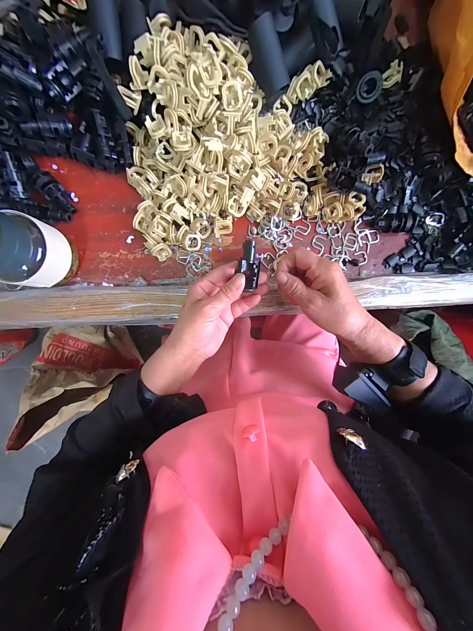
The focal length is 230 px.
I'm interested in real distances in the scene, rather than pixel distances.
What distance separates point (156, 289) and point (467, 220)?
441mm

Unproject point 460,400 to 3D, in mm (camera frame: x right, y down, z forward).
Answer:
(230, 88, 233)

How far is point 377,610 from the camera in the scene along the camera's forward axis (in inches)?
3.96

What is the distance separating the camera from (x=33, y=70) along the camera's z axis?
0.809 feet

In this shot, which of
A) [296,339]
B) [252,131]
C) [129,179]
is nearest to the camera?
[252,131]

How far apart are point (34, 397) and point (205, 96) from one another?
2.148 feet

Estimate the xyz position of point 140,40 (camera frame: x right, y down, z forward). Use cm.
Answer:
(-10.1, -29.2, 24.1)

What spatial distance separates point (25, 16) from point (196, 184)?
270 mm

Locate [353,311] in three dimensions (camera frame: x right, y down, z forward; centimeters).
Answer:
(11.7, -0.4, 22.5)

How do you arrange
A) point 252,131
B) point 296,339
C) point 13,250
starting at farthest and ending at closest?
1. point 296,339
2. point 252,131
3. point 13,250

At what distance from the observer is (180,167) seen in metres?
0.279

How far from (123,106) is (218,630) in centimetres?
41.6

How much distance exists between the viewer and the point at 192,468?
15.9cm

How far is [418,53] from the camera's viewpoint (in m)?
0.314

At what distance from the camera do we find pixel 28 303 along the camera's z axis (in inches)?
11.41

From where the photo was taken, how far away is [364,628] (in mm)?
95

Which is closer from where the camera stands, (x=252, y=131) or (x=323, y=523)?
(x=323, y=523)

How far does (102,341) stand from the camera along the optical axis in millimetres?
768

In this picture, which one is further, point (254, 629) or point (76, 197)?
point (76, 197)

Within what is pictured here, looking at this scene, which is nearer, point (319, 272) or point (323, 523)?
point (323, 523)

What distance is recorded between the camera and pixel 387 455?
16.5cm

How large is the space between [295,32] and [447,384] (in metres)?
0.426

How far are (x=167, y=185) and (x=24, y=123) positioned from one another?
0.568 feet
